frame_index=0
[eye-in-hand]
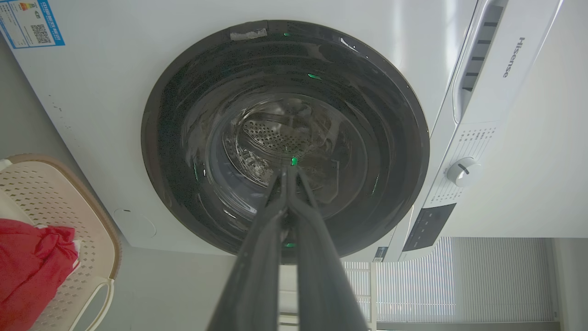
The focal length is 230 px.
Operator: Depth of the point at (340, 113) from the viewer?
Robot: 358 millimeters
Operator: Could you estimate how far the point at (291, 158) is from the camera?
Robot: 478 millimeters
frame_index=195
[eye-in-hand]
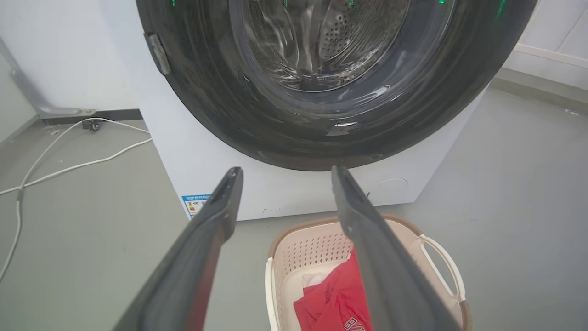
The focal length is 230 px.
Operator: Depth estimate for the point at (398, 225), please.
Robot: 447 millimeters
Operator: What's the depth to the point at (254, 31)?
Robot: 327 millimeters
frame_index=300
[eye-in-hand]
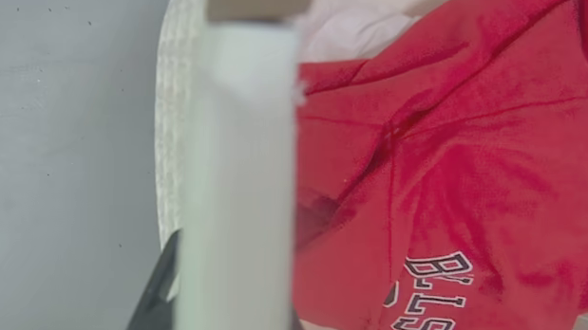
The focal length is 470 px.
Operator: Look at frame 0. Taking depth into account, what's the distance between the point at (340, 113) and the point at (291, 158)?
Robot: 161 millimeters
